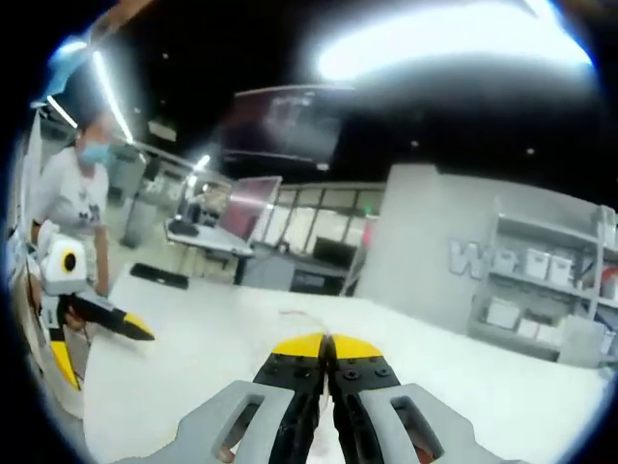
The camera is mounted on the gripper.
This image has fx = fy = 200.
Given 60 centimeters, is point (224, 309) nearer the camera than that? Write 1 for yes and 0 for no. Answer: 1
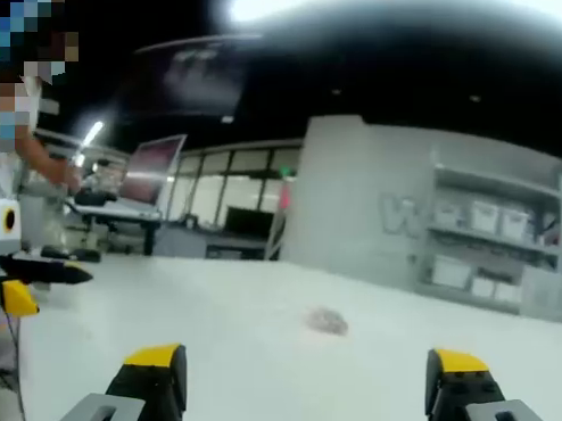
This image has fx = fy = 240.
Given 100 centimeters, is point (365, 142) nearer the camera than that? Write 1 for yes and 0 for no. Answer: 0
